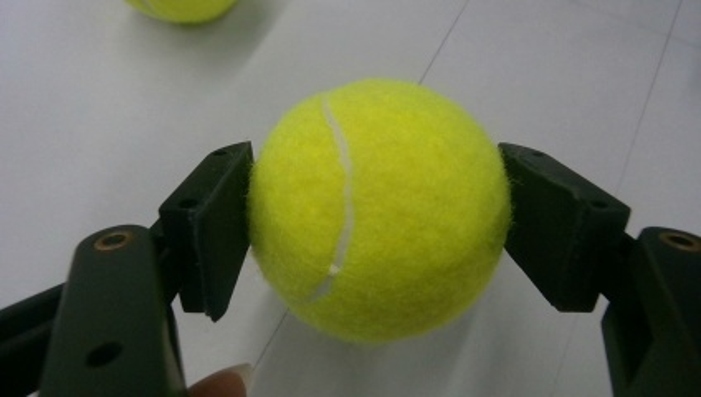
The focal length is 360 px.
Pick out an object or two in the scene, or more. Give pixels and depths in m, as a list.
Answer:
- tennis ball (379, 207): 0.077 m

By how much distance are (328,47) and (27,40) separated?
5.46 inches

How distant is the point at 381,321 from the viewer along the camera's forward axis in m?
0.082

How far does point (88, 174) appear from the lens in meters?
0.142

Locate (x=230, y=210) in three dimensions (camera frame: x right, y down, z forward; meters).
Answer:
(-0.030, 0.003, 0.089)

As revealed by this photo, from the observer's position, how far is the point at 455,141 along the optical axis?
0.084 m

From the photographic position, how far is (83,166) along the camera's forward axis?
14.3 centimetres

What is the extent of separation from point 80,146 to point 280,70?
0.290 ft

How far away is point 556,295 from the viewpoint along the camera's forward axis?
0.083 m

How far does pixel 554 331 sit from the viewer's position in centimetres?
12.6

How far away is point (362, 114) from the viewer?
84mm

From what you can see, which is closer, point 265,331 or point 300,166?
point 300,166

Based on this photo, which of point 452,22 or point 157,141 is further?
point 452,22

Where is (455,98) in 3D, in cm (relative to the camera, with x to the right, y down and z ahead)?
(4.6, -4.4, 15.6)

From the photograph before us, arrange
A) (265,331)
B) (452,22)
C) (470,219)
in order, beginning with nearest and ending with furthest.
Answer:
(470,219), (265,331), (452,22)

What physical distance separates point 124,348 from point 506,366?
0.384 feet

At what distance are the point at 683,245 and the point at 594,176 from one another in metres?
0.086

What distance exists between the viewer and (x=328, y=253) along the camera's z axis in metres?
0.079
